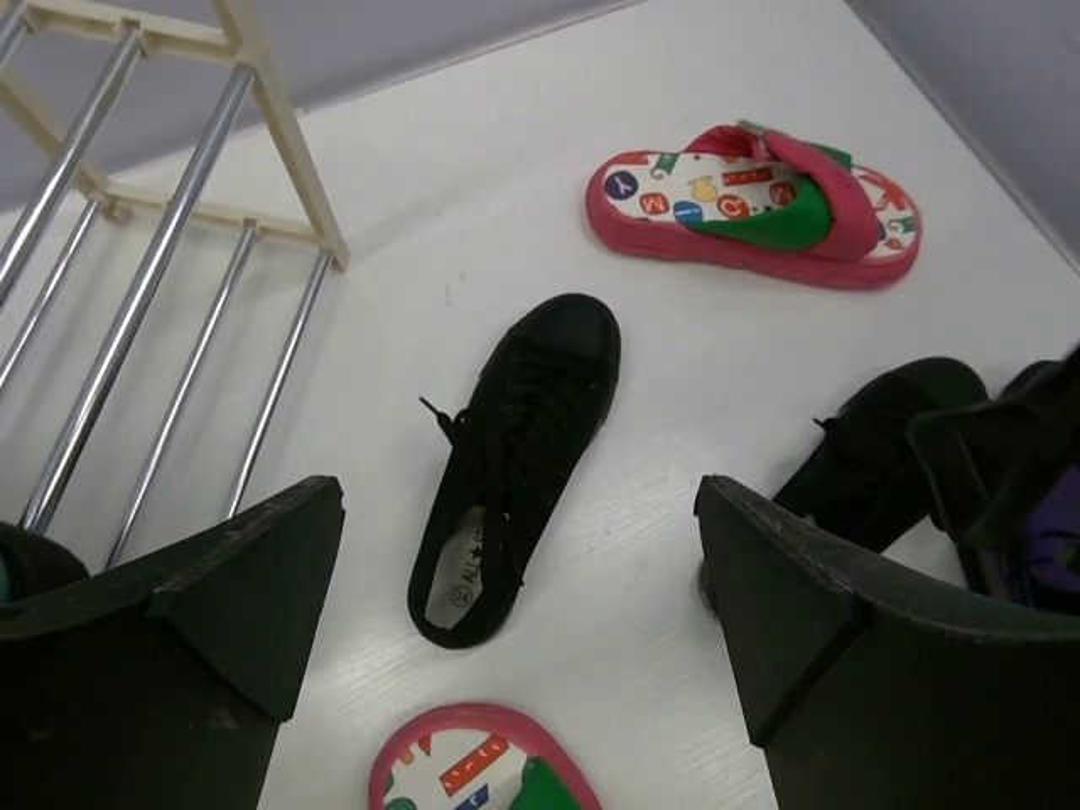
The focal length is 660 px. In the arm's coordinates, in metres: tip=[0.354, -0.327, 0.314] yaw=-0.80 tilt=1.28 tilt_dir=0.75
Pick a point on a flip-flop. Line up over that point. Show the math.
Flip-flop: pixel (733, 186)
Where the gripper would land: (505, 606)
Offset right in the picture ≈ 0.166 m
Offset up in the picture ≈ 0.307 m
Picture right, in the arm's axes = (cos(yaw), sin(yaw)) = (cos(-0.80), sin(-0.80)) = (0.697, -0.717)
Picture up, in the arm's axes = (-sin(yaw), cos(yaw)) = (0.717, 0.697)
Move = offset right × picture right + offset up × picture up = 0.166 × (0.697, -0.717) + 0.307 × (0.717, 0.697) = (0.336, 0.095) m
New position = tip + move = (0.354, -0.327) + (0.336, 0.095) = (0.690, -0.232) m
Distance to move = √(0.336² + 0.095²) = 0.349 m
Lined up before the move (within 0.02 m)? 0.349 ≥ 0.02, so no
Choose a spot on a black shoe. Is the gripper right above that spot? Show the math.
Black shoe: pixel (537, 409)
Where the gripper would land: (505, 606)
Offset right in the picture ≈ 0.017 m
Offset up in the picture ≈ 0.116 m
Picture right, in the arm's axes = (cos(yaw), sin(yaw)) = (cos(-0.80), sin(-0.80)) = (0.697, -0.717)
Picture up, in the arm's axes = (-sin(yaw), cos(yaw)) = (0.717, 0.697)
Move = offset right × picture right + offset up × picture up = 0.017 × (0.697, -0.717) + 0.116 × (0.717, 0.697) = (0.095, 0.069) m
New position = tip + move = (0.354, -0.327) + (0.095, 0.069) = (0.449, -0.258) m
Distance to move = √(0.095² + 0.069²) = 0.117 m
Lined up (within 0.02 m)? 0.117 ≥ 0.02, so no
